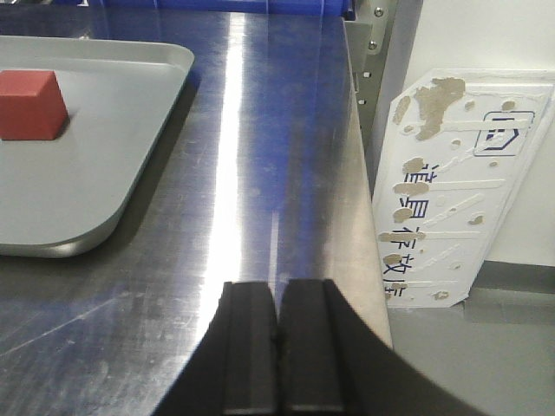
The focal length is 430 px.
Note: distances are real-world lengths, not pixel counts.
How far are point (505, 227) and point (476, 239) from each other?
0.088 meters

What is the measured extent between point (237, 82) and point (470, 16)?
533mm

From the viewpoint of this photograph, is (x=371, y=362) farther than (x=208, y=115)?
No

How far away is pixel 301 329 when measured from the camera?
0.091 m

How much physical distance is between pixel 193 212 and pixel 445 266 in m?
0.967

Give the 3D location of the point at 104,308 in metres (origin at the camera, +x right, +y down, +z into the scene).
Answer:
(-0.082, 0.055, 0.207)

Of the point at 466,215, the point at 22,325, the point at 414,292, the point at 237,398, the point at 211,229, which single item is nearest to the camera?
the point at 237,398

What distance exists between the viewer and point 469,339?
113.0 cm

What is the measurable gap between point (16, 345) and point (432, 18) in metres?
0.751

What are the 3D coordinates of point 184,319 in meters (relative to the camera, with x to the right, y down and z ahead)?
(-0.044, 0.060, 0.205)

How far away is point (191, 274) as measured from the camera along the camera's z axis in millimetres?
225

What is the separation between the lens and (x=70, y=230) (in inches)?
9.32

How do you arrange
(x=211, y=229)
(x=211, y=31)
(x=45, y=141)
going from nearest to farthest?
(x=211, y=229), (x=45, y=141), (x=211, y=31)

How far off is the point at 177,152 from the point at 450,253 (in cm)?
91.7

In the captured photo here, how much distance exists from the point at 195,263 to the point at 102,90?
0.203 meters

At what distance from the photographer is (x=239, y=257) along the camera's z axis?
23.4 centimetres

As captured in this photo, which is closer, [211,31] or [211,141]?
[211,141]

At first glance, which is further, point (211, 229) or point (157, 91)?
point (157, 91)

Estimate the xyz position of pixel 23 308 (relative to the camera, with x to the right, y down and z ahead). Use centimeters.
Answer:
(-12.0, 5.4, 20.6)

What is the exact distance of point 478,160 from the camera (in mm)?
886

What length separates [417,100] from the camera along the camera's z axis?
0.797m

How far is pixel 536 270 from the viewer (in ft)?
3.782

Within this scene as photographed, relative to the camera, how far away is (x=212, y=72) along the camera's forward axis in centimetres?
40.2
